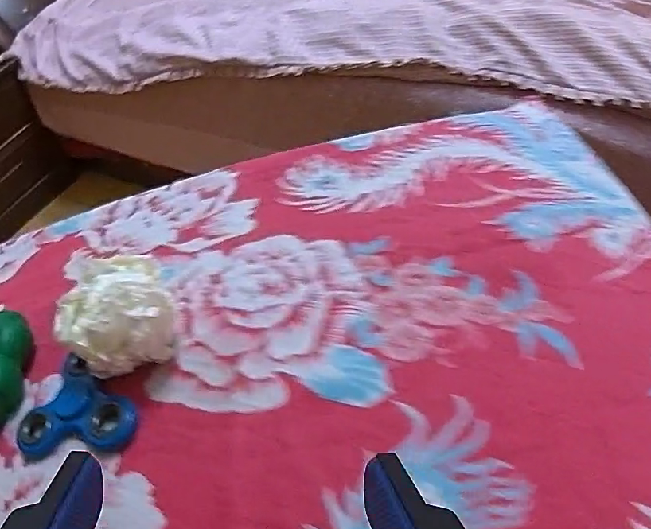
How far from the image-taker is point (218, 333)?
238 millimetres

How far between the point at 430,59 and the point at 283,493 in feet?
1.955

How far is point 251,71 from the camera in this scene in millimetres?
779

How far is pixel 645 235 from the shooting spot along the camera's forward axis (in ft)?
0.769

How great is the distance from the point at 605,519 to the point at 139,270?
9.10 inches

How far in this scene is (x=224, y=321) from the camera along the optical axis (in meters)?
0.243

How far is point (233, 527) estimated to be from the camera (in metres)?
0.167

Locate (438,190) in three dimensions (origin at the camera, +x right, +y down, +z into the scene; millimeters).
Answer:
(68, -44, 286)

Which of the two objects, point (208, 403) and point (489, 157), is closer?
point (208, 403)

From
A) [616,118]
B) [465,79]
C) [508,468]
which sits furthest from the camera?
[465,79]

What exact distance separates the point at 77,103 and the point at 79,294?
1.201 metres

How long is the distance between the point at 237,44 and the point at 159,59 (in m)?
0.206

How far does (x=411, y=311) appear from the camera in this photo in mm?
227

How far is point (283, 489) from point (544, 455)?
4.08 inches

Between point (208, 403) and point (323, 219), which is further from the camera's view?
point (323, 219)

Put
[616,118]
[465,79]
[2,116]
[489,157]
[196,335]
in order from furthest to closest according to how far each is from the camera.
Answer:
[2,116] → [465,79] → [616,118] → [489,157] → [196,335]

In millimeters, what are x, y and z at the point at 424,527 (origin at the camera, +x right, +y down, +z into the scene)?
(21, 48, 82)

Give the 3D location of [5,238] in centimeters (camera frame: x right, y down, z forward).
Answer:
(-106.7, -12.1, 141.3)

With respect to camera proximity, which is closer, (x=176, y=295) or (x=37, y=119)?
(x=176, y=295)

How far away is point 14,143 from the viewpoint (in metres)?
1.338

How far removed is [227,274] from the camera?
267 mm

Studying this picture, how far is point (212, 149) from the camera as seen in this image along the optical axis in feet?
3.267

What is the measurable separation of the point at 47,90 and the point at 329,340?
1.381 meters
